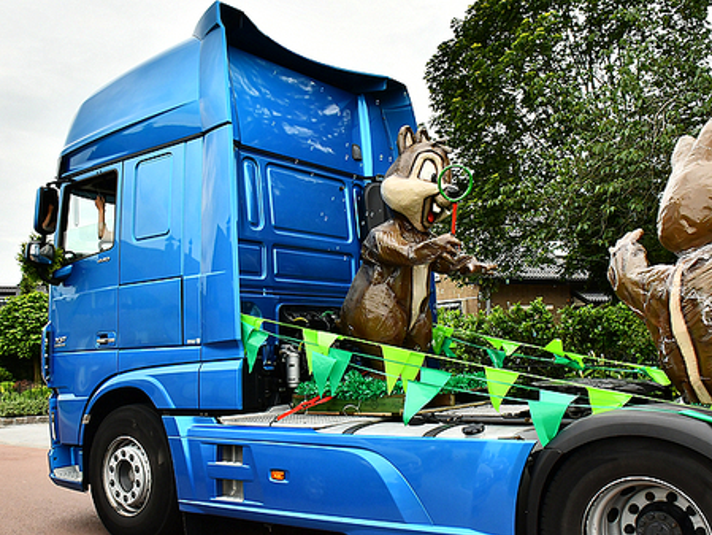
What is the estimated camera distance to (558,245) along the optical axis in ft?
50.2

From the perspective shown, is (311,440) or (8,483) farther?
(8,483)

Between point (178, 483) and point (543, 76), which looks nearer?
point (178, 483)

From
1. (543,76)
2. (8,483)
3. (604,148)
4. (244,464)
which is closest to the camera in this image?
(244,464)

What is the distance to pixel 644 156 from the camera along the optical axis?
11916 mm

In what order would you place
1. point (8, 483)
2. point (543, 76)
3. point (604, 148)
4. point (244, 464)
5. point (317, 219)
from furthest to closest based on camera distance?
1. point (543, 76)
2. point (604, 148)
3. point (8, 483)
4. point (317, 219)
5. point (244, 464)

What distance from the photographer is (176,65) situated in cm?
552

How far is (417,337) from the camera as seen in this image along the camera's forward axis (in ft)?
17.6

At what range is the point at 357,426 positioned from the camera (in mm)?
4244

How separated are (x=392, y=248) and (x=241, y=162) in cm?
124

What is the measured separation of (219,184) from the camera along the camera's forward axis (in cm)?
501

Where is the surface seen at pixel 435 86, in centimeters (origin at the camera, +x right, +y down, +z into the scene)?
(223, -510, 2151)

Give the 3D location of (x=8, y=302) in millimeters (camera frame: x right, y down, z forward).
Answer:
(-12008, 1205, 25879)

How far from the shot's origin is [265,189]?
17.8 feet

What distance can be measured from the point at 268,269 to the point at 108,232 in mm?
1488

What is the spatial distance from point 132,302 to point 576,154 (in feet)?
31.0

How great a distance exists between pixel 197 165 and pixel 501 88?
581 inches

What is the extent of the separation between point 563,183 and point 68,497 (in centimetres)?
913

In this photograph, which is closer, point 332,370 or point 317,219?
point 332,370

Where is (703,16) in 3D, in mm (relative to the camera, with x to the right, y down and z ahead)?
(7604, -5487, 16852)

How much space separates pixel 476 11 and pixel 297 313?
658 inches

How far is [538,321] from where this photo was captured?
30.9 ft

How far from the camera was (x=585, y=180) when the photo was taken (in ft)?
41.0
